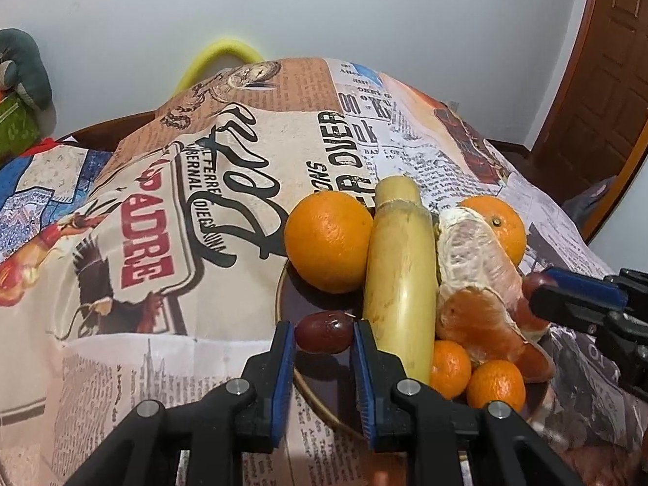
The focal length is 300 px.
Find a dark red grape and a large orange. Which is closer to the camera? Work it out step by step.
Dark red grape: pixel (324, 332), depth ≈ 11.8 cm
Large orange: pixel (328, 243), depth ≈ 15.8 cm
Compare the depths: 11.8 < 15.8
Closer to the camera: dark red grape
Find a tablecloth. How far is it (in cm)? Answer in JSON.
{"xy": [130, 281], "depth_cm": 16.5}
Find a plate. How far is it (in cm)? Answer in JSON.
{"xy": [321, 408], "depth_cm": 12.8}
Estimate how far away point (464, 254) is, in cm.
16.7
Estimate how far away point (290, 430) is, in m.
0.130
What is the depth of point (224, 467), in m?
0.049
